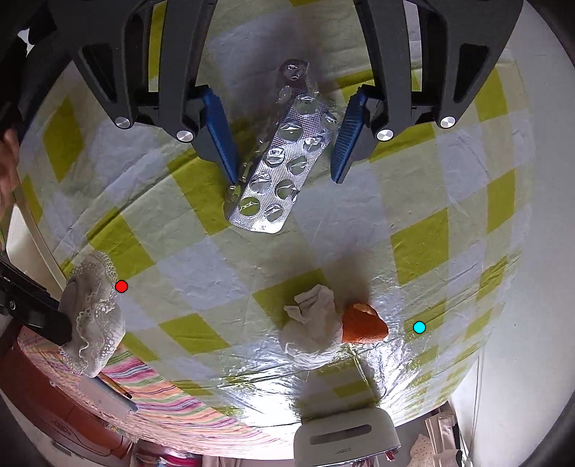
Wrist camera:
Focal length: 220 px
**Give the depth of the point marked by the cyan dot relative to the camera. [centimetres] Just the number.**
20.5

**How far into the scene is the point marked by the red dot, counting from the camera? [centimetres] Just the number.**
16.1

